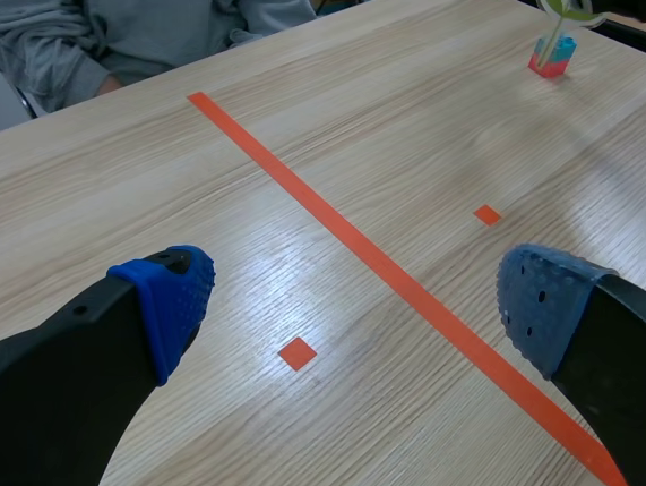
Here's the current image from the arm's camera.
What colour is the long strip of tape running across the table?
The long strip of tape is orange-red.
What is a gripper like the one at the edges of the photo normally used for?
Grasping and holding objects
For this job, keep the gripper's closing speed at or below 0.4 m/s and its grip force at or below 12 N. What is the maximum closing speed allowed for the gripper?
0.4 m/s
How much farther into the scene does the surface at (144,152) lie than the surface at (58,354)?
14.8 in.
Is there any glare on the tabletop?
Yes, light is reflecting off the tabletop and leaves a bright patch near the middle.
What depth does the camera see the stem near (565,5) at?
19.9 in.
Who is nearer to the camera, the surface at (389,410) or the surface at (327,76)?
The surface at (389,410).
